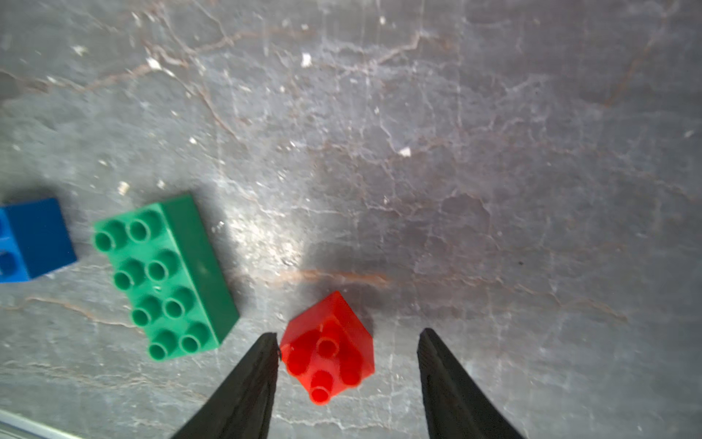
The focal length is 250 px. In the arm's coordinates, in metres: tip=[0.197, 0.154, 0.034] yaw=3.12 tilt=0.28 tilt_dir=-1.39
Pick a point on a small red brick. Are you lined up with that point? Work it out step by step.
Small red brick: pixel (328, 349)
Spot straight below the gripper: (348, 340)
Gap right in the picture ≈ -0.008 m
Gap up in the picture ≈ -0.003 m
Picture right, in the arm's axes = (cos(yaw), sin(yaw)) = (cos(3.12), sin(3.12)) = (-1.000, 0.022)
Picture up, in the arm's axes = (-sin(yaw), cos(yaw)) = (-0.022, -1.000)
Move = gap right × picture right + gap up × picture up = -0.008 × (-1.000, 0.022) + (-0.003) × (-0.022, -1.000) = (0.008, 0.003) m
Target = tip + move = (0.197, 0.154) + (0.008, 0.003) = (0.205, 0.157) m
Distance to move = √(0.008² + 0.003²) = 0.009 m
Lined up (within 0.02 m)? 0.009 < 0.02, so yes
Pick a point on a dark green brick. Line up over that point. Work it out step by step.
Dark green brick: pixel (167, 277)
Spot straight below the gripper: (348, 340)
Gap right in the picture ≈ -0.072 m
Gap up in the picture ≈ 0.025 m
Picture right, in the arm's axes = (cos(yaw), sin(yaw)) = (cos(3.12), sin(3.12)) = (-1.000, 0.022)
Picture up, in the arm's axes = (-sin(yaw), cos(yaw)) = (-0.022, -1.000)
Move = gap right × picture right + gap up × picture up = -0.072 × (-1.000, 0.022) + 0.025 × (-0.022, -1.000) = (0.071, -0.027) m
Target = tip + move = (0.197, 0.154) + (0.071, -0.027) = (0.268, 0.127) m
Distance to move = √(0.071² + (-0.027)²) = 0.076 m
Lined up already (within 0.02 m)? 0.076 ≥ 0.02, so no
